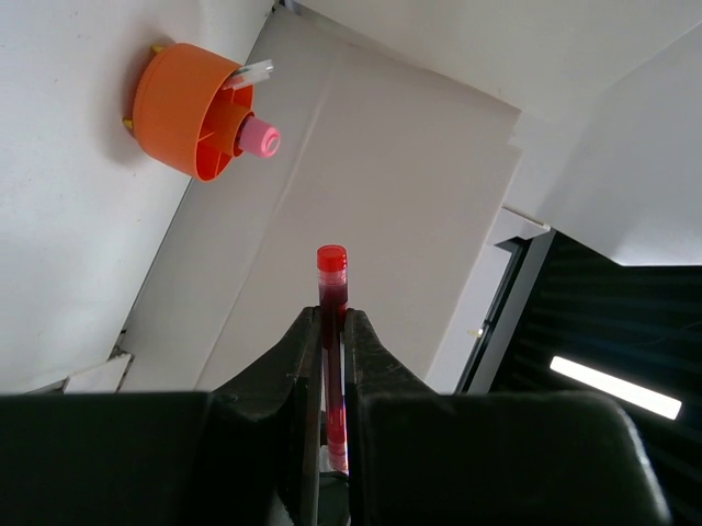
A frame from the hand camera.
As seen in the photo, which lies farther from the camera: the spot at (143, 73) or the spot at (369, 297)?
The spot at (369, 297)
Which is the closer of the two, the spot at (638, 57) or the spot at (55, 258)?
The spot at (55, 258)
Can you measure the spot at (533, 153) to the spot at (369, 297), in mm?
Approx. 557 millimetres
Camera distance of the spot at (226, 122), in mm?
Approx. 499 millimetres
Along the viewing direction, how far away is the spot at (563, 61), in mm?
Approx. 627 millimetres
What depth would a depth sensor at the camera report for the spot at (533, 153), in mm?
Approx. 1028 millimetres
